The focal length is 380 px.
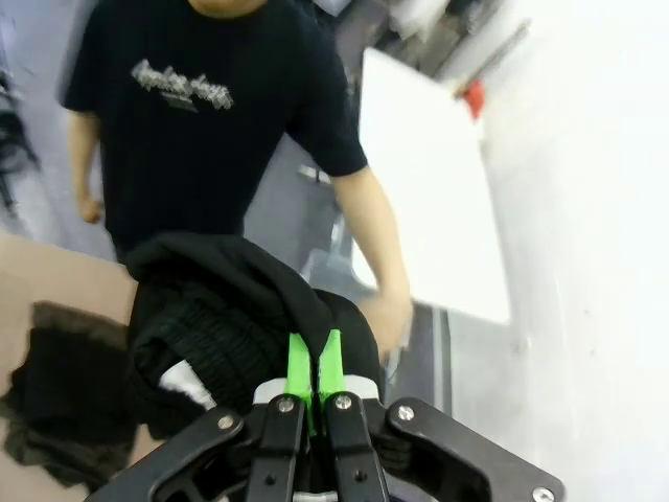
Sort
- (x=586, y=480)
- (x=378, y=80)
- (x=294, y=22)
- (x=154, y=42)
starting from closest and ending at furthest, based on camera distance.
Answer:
(x=154, y=42) < (x=294, y=22) < (x=586, y=480) < (x=378, y=80)

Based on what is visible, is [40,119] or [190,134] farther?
[40,119]

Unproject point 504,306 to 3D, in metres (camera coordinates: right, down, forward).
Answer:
(0.564, 0.157, 1.169)

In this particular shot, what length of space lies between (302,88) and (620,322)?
140.4 cm

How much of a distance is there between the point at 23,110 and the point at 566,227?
2.985 meters

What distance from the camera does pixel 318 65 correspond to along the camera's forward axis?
1.719 feet

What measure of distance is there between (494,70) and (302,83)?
250.5 cm

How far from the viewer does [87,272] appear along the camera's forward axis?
671 mm

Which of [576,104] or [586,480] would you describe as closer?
[586,480]

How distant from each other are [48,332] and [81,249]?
1.156 meters

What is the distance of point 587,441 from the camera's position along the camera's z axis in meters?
1.109

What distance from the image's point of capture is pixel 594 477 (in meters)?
1.012

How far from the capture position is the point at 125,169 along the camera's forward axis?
0.605 meters

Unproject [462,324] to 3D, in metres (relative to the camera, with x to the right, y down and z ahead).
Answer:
(0.727, 0.369, 2.049)

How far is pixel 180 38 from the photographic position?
43.1 centimetres

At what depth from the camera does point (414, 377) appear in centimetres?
196.1

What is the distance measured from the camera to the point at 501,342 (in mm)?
1738

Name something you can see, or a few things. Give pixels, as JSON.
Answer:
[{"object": "black garment", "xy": [214, 314]}]
